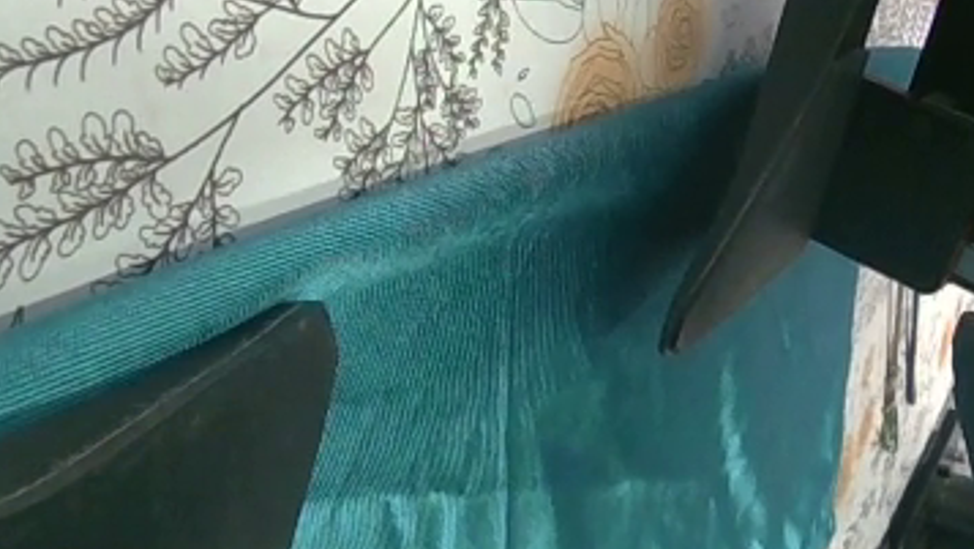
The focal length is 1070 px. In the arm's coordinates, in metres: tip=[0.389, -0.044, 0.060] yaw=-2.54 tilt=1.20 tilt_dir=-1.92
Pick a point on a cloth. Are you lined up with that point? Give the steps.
Cloth: pixel (563, 525)
Where the gripper would land if lowered vertically: (391, 280)
Gap right in the picture: about 0.054 m
Gap up in the picture: about -0.078 m
Picture right, in the arm's axes = (cos(yaw), sin(yaw)) = (cos(-2.54), sin(-2.54)) = (-0.824, -0.566)
Picture up, in the arm's axes = (-sin(yaw), cos(yaw)) = (0.566, -0.824)
Move = gap right * picture right + gap up * picture up = 0.054 * (-0.824, -0.566) + (-0.078) * (0.566, -0.824) = (-0.089, 0.034) m
New position = tip + move = (0.389, -0.044) + (-0.089, 0.034) = (0.300, -0.010) m
Length of the move = sqrt((-0.089)^2 + 0.034^2) = 0.095 m
Lined up (within 0.02 m)? 0.095 >= 0.02, so no
